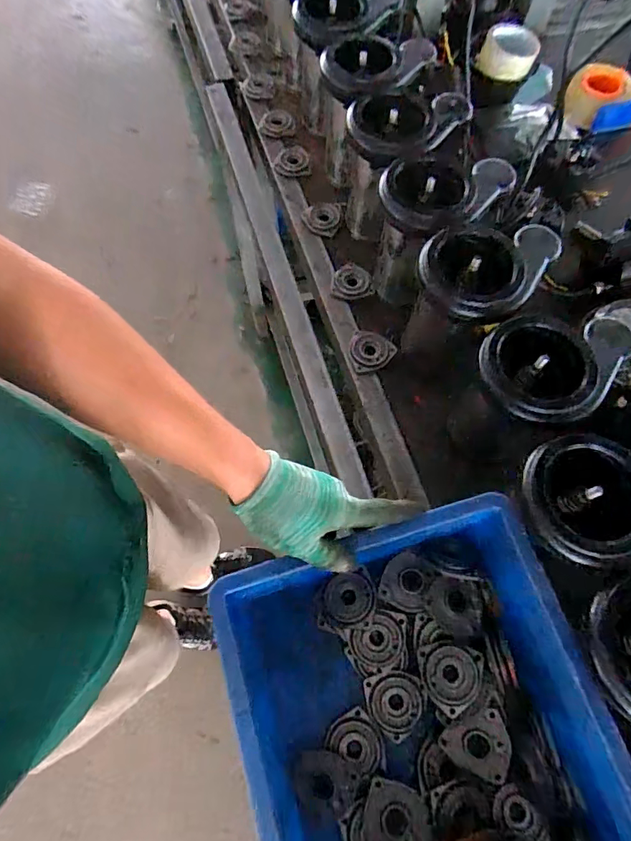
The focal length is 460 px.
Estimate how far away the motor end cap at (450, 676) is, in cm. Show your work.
Edges: (450, 643), (450, 719)
Actual size ≈ 7.8 cm
Size in the image = 719 − 643 = 76 px
Distance from the camera = focal length × actual size ÷ size in the image = 460 × 7.8 ÷ 76 = 47.2 cm
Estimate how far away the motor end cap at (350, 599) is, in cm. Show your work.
Edges: (343, 573), (343, 639)
Actual size ≈ 7.4 cm
Size in the image = 639 − 573 = 66 px
Distance from the camera = focal length × actual size ÷ size in the image = 460 × 7.4 ÷ 66 = 51.6 cm
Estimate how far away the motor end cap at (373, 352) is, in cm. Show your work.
Edges: (348, 351), (397, 351)
Actual size ≈ 7.0 cm
Size in the image = 397 − 348 = 49 px
Distance from the camera = focal length × actual size ÷ size in the image = 460 × 7.0 ÷ 49 = 65.7 cm
